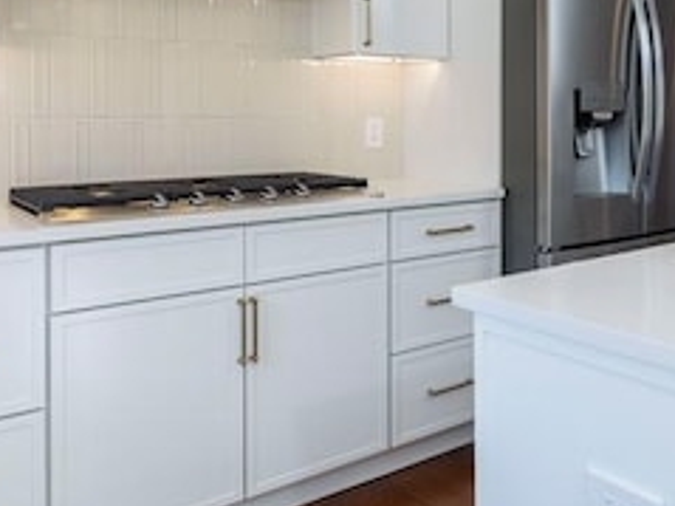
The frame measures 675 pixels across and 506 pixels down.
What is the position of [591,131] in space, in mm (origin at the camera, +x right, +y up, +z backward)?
(913, 427, -2753)

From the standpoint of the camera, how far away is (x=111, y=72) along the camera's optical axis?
2723 millimetres

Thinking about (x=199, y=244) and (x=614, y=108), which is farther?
(x=614, y=108)

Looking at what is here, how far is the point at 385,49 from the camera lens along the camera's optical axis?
2820mm

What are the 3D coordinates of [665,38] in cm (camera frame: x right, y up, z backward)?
(127, 83, -287)

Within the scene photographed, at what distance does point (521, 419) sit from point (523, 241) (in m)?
1.68

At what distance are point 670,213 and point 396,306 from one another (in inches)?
47.0

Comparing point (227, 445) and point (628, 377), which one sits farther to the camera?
point (227, 445)

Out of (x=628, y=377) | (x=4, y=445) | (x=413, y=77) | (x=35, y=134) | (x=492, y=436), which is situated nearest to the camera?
(x=628, y=377)

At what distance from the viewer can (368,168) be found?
3234 millimetres

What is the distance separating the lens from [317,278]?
251 centimetres

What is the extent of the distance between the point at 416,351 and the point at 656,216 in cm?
107

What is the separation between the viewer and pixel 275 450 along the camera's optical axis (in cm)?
251

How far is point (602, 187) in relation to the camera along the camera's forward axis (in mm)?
2795

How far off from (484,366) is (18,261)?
1.29m

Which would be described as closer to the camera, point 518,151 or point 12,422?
point 12,422

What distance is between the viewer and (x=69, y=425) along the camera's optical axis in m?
2.24

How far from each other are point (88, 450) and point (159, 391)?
19cm

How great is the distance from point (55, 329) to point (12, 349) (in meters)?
0.09

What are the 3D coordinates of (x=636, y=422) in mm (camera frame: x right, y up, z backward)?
(372, -213, -979)

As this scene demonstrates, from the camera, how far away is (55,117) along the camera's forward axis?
8.74 ft

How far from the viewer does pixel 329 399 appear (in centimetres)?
258

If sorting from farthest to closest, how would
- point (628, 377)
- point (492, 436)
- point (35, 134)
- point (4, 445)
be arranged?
point (35, 134)
point (4, 445)
point (492, 436)
point (628, 377)
